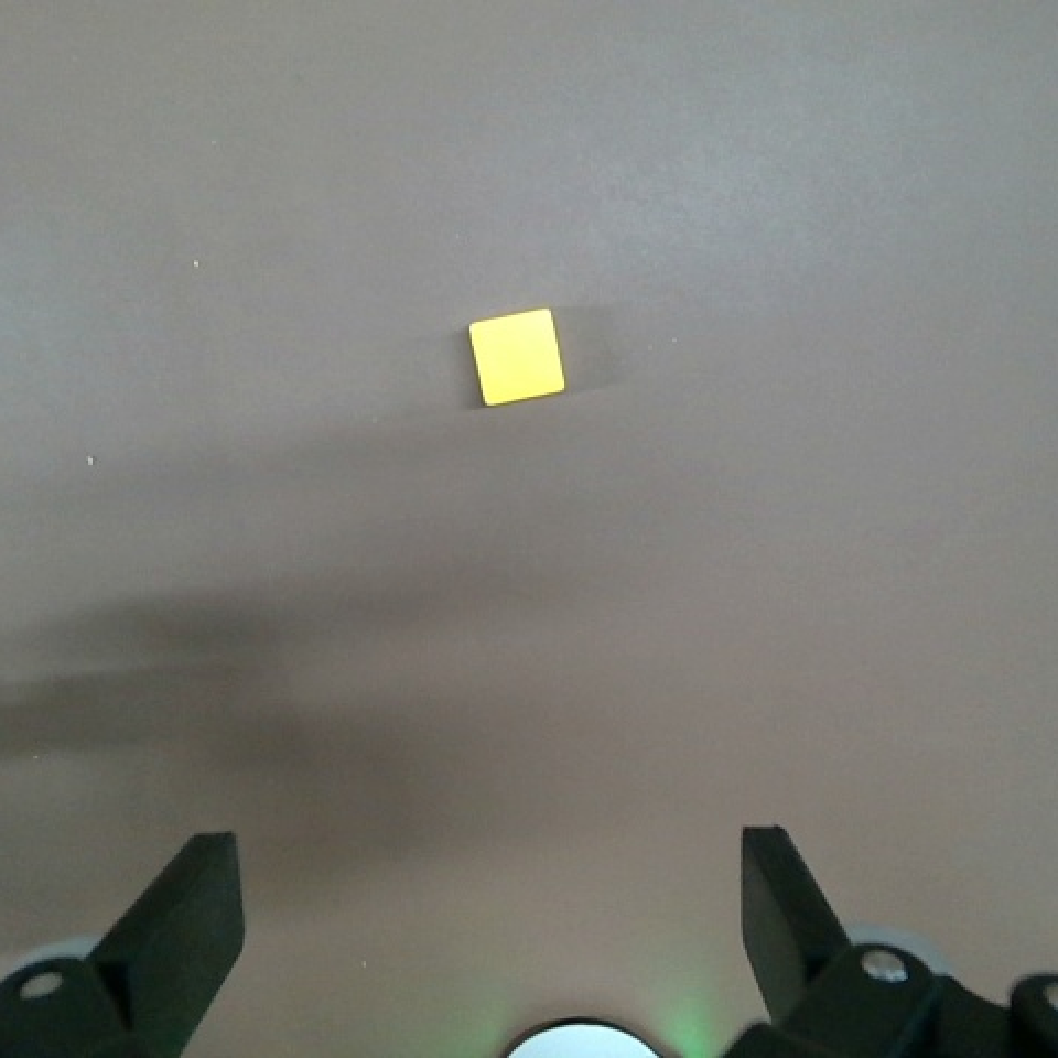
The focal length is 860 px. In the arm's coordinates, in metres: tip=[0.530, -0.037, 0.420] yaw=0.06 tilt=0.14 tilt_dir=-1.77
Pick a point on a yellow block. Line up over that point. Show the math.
Yellow block: pixel (514, 347)
Spot straight below the gripper: (548, 461)
Error right in the image ≈ -0.018 m
Error up in the image ≈ 0.077 m
Image right, in the arm's axes = (cos(yaw), sin(yaw)) = (cos(0.06), sin(0.06)) = (0.998, 0.060)
Image up, in the arm's axes = (-sin(yaw), cos(yaw)) = (-0.060, 0.998)
Move = error right · image right + error up · image up = -0.018 · (0.998, 0.060) + 0.077 · (-0.060, 0.998) = (-0.023, 0.076) m
New position = tip + move = (0.530, -0.037) + (-0.023, 0.076) = (0.507, 0.039) m
Length of the move = √((-0.023)² + 0.076²) = 0.079 m
Already lined up (within 0.02 m)? 0.079 ≥ 0.02, so no
